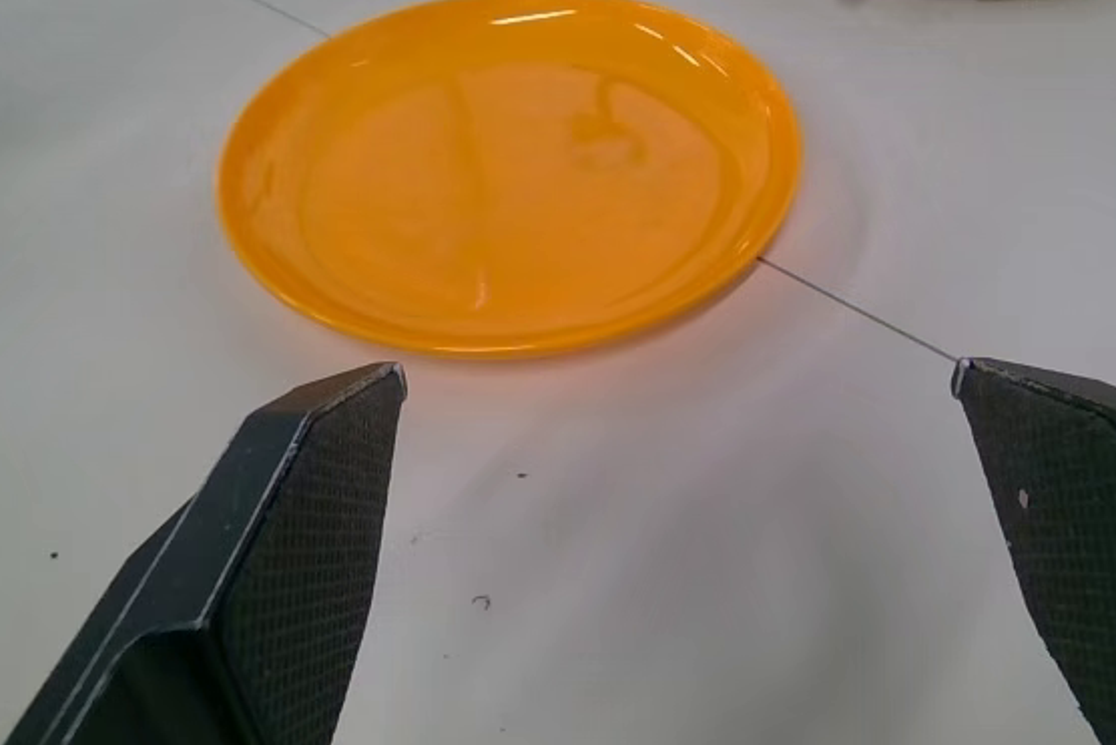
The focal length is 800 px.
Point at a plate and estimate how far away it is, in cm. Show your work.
Pixel: (512, 155)
Endpoints: (217, 174), (799, 174)
Apparent span = 799 − 217 = 582 px
Actual span ≈ 19.8 cm
Distance = focal length × actual span ÷ apparent span = 800 × 19.8 ÷ 582 = 27.2 cm
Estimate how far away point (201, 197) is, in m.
0.295
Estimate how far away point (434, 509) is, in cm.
20.3
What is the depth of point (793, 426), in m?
0.213
